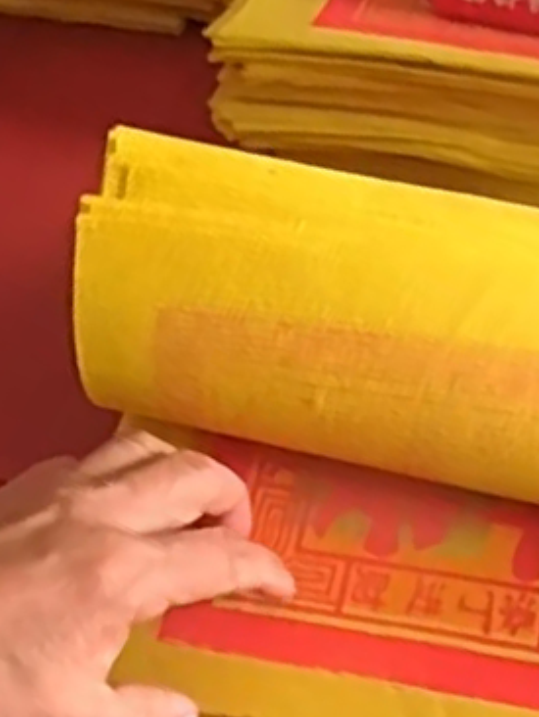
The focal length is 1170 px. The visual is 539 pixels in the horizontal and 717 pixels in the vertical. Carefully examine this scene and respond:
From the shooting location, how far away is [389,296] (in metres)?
0.37

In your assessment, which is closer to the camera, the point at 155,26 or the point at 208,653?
the point at 208,653

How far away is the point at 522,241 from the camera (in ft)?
1.23

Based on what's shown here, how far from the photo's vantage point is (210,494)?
14.46 inches

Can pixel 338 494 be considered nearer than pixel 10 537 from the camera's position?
No

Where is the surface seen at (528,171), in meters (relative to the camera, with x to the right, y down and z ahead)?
(0.117, -0.085, 0.528)

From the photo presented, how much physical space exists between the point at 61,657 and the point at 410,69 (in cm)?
31.2

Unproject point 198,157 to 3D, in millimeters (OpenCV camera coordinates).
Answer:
(-22, -63, 380)

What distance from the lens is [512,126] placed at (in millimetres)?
519

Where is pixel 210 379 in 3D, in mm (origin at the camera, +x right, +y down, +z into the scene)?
(-19, 7, 380)

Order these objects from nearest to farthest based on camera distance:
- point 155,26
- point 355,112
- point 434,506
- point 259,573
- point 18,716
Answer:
1. point 18,716
2. point 259,573
3. point 434,506
4. point 355,112
5. point 155,26

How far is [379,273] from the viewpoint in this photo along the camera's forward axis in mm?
371

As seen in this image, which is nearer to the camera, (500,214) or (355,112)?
(500,214)

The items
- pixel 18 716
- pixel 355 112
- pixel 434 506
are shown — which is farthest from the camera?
pixel 355 112

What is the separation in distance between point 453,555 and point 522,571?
0.93 inches

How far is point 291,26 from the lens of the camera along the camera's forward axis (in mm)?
539

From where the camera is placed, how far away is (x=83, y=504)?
1.102 feet

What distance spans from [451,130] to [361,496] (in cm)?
19.8

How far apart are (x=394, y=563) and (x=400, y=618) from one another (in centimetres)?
1.9

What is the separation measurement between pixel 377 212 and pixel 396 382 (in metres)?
0.06

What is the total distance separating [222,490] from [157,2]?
384mm

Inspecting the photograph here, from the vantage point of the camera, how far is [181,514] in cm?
36.1

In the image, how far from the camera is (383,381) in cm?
37.0
